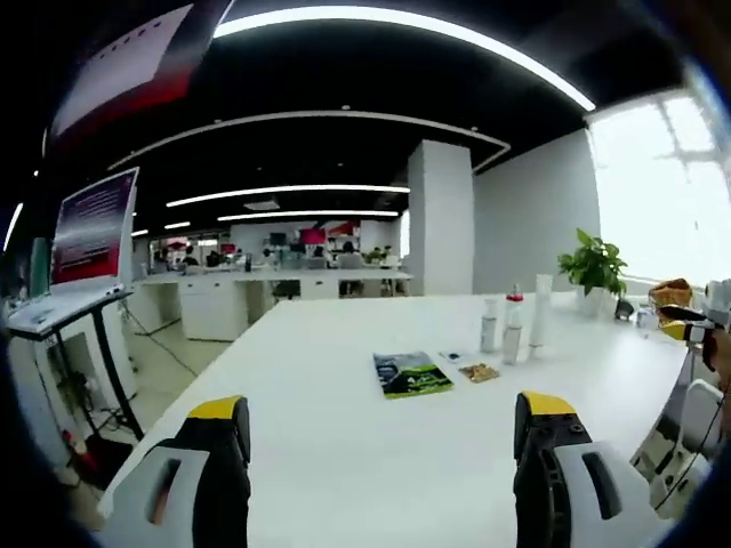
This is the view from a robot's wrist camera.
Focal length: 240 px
For the spot at pixel [454, 160] versus the spot at pixel [403, 119], the deeper object is the spot at pixel [454, 160].
The photo places the spot at pixel [221, 336] at a depth of 2.31 m.
Seen from the camera, the spot at pixel [410, 238] lies further off than the spot at pixel [563, 227] by about 1.31 m.
The nearer to the camera, of the spot at pixel [281, 224] and the spot at pixel [273, 419], is the spot at pixel [273, 419].
